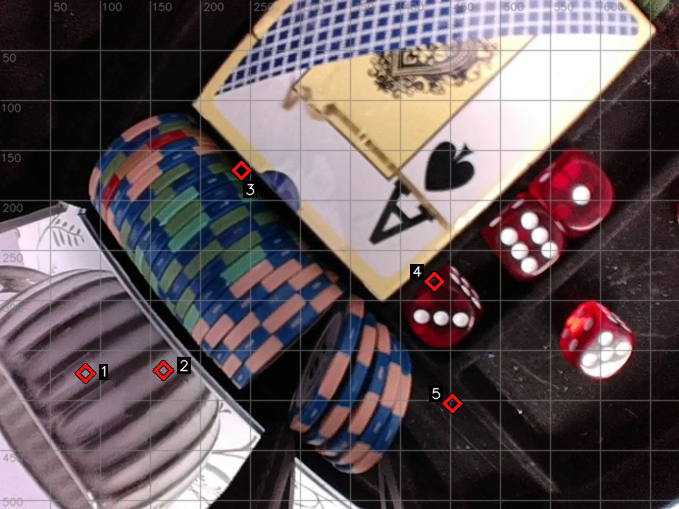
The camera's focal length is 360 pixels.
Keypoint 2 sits 100 mm from the camera.
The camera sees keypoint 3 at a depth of 86 mm.
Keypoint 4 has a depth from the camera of 86 mm.
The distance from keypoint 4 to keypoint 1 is 98 mm.
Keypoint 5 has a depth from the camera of 97 mm.
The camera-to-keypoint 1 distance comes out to 81 mm.
